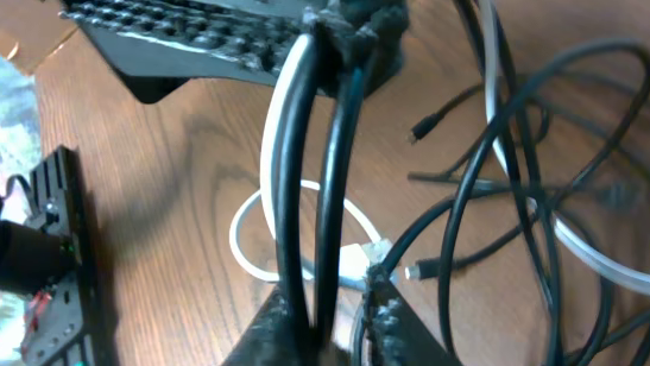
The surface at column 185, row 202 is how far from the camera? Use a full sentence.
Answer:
The z-distance from the camera to the surface at column 185, row 202 is 0.396 m.
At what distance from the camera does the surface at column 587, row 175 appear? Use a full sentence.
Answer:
In camera coordinates, the surface at column 587, row 175 has a depth of 0.248 m.
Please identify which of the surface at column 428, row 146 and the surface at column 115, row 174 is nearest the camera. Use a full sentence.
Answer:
Comparing how far the surface at column 428, row 146 and the surface at column 115, row 174 are from the camera, the nearer is the surface at column 428, row 146.
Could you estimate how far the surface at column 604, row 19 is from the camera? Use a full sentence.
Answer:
Measured from the camera, the surface at column 604, row 19 is 0.291 m away.
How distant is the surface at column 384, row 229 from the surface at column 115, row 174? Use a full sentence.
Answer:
A string stretched from the surface at column 115, row 174 to the surface at column 384, row 229 would measure 0.356 m.
